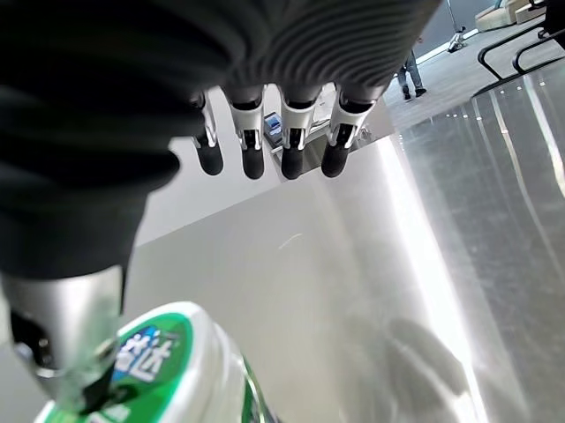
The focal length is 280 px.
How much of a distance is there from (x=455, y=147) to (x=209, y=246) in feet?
0.974

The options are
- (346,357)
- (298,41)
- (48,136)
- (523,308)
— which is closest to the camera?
(48,136)

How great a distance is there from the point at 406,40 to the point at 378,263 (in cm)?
18.9

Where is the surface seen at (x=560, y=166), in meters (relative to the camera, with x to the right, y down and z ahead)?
(0.202, -0.040, 0.192)

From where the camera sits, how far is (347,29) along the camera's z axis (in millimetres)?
62

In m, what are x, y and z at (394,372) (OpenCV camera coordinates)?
(0.082, 0.097, 0.184)

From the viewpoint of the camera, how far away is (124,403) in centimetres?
8.0

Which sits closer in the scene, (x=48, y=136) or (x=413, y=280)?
(x=48, y=136)

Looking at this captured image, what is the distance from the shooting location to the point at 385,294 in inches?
8.47

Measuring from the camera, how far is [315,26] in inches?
2.37

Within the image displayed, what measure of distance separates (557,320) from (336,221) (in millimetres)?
165

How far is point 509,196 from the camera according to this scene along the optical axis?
201mm

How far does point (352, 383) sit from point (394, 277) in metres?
0.084

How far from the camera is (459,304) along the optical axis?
0.185 metres

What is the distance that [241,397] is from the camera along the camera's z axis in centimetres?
9.7

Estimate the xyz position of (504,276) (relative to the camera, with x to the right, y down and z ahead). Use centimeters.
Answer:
(15.0, 3.3, 17.7)

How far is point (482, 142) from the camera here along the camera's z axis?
23.8cm

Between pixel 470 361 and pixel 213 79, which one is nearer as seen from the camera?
pixel 213 79

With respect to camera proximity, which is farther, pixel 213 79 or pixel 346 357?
pixel 346 357

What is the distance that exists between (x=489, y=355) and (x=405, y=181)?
0.152 meters

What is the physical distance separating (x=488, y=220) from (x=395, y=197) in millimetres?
71

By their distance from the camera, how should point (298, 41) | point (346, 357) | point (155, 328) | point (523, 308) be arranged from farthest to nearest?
point (346, 357), point (523, 308), point (155, 328), point (298, 41)

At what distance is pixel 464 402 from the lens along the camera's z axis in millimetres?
156
